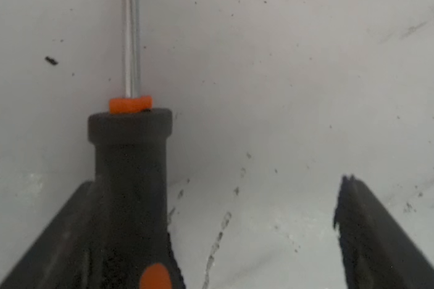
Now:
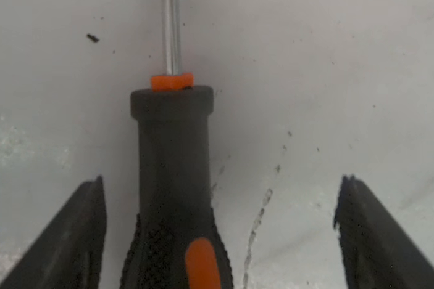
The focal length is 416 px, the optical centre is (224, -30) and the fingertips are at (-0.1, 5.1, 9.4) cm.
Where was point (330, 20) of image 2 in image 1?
[288, 43]
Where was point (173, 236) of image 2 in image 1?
[127, 263]
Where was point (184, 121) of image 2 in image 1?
[143, 144]
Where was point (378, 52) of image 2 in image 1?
[334, 73]
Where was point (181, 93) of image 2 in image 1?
[140, 116]
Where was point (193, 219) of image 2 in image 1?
[149, 245]
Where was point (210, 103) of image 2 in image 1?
[169, 126]
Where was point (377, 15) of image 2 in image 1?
[333, 37]
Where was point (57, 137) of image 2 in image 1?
[10, 164]
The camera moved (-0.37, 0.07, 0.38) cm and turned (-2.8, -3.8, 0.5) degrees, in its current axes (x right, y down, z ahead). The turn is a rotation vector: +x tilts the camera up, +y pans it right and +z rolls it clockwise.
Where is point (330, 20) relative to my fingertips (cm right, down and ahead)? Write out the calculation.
In image 1: (288, 43)
Lens distortion: small
Corrected for the turn = (288, 43) rotated by (2.8, 3.8, -0.5) degrees = (317, 22)
Shift in x = 317 − 330 = -13 px
Pixels from centre = 317 − 224 = 93 px
Depth = (focal length × move right − pixels from centre × move ahead) / shift = (416 × (-0.37) − 93 × 0.38) / (-13) = (-153.92 − 35.34) / (-13) = -189.26 / (-13) = 14.6 cm
Right of the camera = (x − centre x) × depth / focal length = (330 − 224) × 14.6 / 416 = 3.7 cm
Down from the camera = (y − centre y) × depth / focal length = (20 − (-30)) × 14.6 / 416 = 1.8 cm
From the fingertips = (right, down, depth) − fingertips = (3.7, 1.8, 14.6) − (-0.1, 5.1, 9.4) = (3.8, -3.3, 5.2) cm
If I closed now, would that point be between the fingertips? no
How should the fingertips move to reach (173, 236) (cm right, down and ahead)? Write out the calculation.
In image 1: (127, 263)
Lens distortion: small
Corrected for the turn = (127, 263) rotated by (2.8, 3.8, -0.5) degrees = (161, 231)
Shift in x = 161 − 173 = -12 px
Pixels from centre = 161 − 224 = -63 px
Depth = (focal length × move right − pixels from centre × move ahead) / shift = (416 × (-0.37) − (-63) × 0.38) / (-12) = (-153.92 − (-23.94)) / (-12) = -129.98 / (-12) = 10.8 cm
Right of the camera ≈ -1.3 cm
Down from the camera ≈ 6.5 cm
From the fingertips = (right, down, depth) − fingertips = (-1.3, 6.5, 10.8) − (-0.1, 5.1, 9.4) = (-1.2, 1.4, 1.4) cm
If I closed now, would that point be between the fingertips? no
